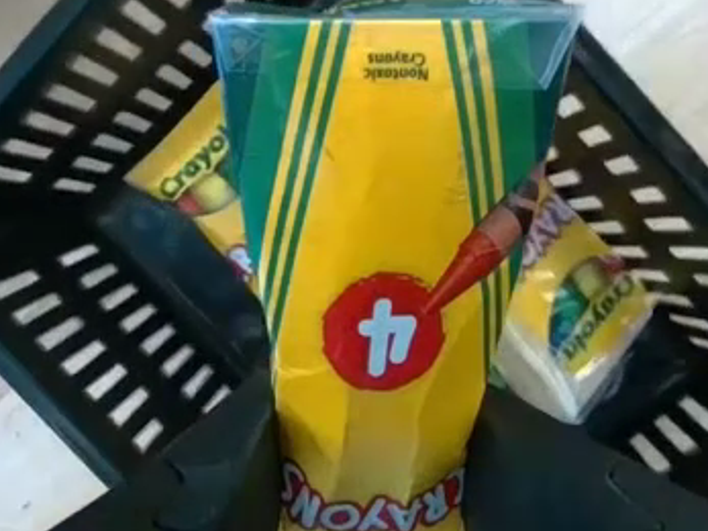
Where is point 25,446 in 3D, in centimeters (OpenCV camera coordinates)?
(-9.4, 5.2, 17.9)

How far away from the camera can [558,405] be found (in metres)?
0.14

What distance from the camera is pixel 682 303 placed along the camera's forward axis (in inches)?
5.46

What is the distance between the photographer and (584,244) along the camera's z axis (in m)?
0.14

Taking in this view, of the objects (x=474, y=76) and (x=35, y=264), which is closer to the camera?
(x=474, y=76)

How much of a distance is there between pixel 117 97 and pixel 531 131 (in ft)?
0.30

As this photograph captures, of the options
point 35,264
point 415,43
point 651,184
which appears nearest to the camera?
point 415,43

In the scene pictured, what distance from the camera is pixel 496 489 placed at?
0.08 m

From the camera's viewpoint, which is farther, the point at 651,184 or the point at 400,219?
the point at 651,184

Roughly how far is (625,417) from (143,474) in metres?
0.13

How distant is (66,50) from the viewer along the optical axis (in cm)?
11.1

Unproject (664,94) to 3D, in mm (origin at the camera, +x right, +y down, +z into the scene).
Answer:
(70, -38, 157)

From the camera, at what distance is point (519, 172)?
7.4 cm

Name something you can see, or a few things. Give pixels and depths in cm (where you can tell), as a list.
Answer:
- crayon packet (394,305): 7.7 cm
- black mesh basket (31,223)

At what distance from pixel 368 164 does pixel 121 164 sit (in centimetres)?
9.9

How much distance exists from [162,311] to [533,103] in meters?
0.11

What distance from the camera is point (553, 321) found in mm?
139

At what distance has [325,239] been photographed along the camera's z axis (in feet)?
0.24
